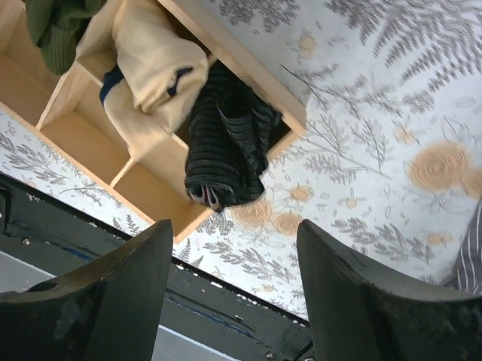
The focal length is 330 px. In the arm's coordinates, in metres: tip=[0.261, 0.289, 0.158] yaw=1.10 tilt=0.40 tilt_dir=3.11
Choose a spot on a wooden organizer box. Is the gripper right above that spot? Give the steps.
Wooden organizer box: at (53, 103)
Spot straight below the gripper: (254, 160)
Error right in the picture ≈ -0.163 m
Error up in the picture ≈ 0.023 m
Picture right, in the arm's axes = (cos(yaw), sin(yaw)) = (cos(1.10), sin(1.10)) = (0.454, 0.891)
Picture up, in the arm's axes = (-sin(yaw), cos(yaw)) = (-0.891, 0.454)
Move = error right × picture right + error up × picture up = -0.163 × (0.454, 0.891) + 0.023 × (-0.891, 0.454) = (-0.094, -0.135) m
Target = tip + move = (0.261, 0.289) + (-0.094, -0.135) = (0.167, 0.154) m
Distance to move = √((-0.094)² + (-0.135)²) = 0.165 m
Lined up (within 0.02 m)? 0.165 ≥ 0.02, so no
